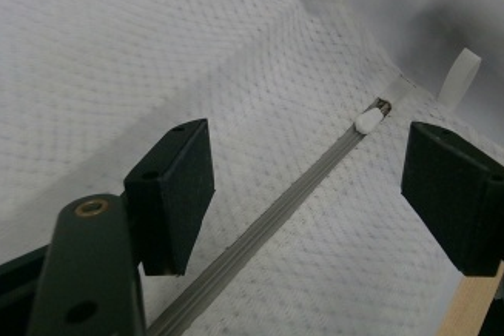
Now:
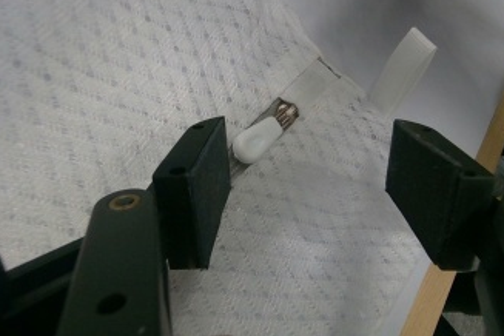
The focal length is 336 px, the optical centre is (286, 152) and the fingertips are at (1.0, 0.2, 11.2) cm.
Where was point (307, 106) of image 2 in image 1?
[396, 103]
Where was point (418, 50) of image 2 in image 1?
[469, 62]
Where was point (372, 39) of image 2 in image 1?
[437, 59]
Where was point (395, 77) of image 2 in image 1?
[456, 83]
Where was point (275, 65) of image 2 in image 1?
[374, 78]
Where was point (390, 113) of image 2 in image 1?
[453, 108]
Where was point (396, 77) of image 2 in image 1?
[457, 83]
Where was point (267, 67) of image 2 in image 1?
[370, 79]
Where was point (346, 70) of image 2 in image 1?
[419, 82]
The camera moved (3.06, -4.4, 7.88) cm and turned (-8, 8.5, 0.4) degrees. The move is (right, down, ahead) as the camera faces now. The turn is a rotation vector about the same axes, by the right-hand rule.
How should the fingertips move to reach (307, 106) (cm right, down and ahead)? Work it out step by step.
In image 1: (396, 103)
Lens distortion: small
Corrected for the turn = (396, 103) rotated by (8, -8.5, -0.4) degrees = (345, 56)
Disparity in y = 56 - 106 = -50 px
Pixels from centre = 56 - 152 = -96 px
Depth = (focal length * move down - pixels from centre * move ahead) / disparity = (336 * (-4.4) - (-96) * 7.88) / (-50) = (-1478.4 - (-756.48)) / (-50) = -721.92 / (-50) = 14.4 cm
Right of the camera = (x - centre x) * depth / focal length = (307 - 286) * 14.4 / 336 = 0.9 cm
Down from the camera = (y - centre y) * depth / focal length = (106 - 152) * 14.4 / 336 = -2.0 cm
From the fingertips = (right, down, depth) - fingertips = (0.9, -2.0, 14.4) - (1.0, 0.2, 11.2) = (-0.1, -2.2, 3.2) cm
Between the fingers? no
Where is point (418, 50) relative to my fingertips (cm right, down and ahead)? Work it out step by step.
In image 1: (469, 62)
Lens distortion: small
Corrected for the turn = (469, 62) rotated by (8, -8.5, -0.4) degrees = (415, 16)
Disparity in y = 16 - 50 = -34 px
Pixels from centre = 16 - 152 = -136 px
Depth = (focal length * move down - pixels from centre * move ahead) / disparity = (336 * (-4.4) - (-136) * 7.88) / (-34) = (-1478.4 - (-1071.68)) / (-34) = -406.72 / (-34) = 12.0 cm
Right of the camera = (x - centre x) * depth / focal length = (418 - 286) * 12.0 / 336 = 4.7 cm
Down from the camera = (y - centre y) * depth / focal length = (50 - 152) * 12.0 / 336 = -3.6 cm
From the fingertips = (right, down, depth) - fingertips = (4.7, -3.6, 12.0) - (1.0, 0.2, 11.2) = (3.7, -3.8, 0.8) cm
Between the fingers? no
